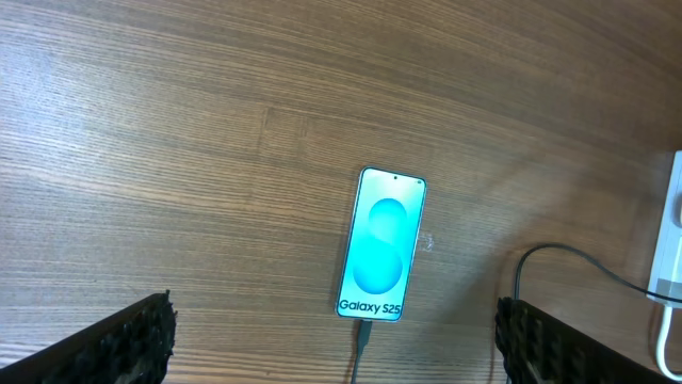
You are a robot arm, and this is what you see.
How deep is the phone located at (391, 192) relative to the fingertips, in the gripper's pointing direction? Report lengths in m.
0.235m.
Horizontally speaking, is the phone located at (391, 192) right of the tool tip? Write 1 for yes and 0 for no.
1
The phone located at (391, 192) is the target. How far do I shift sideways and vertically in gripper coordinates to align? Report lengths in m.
0.049m right and 0.077m down.
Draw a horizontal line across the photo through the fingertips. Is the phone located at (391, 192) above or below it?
Above.
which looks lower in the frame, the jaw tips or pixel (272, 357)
Pixel (272, 357).
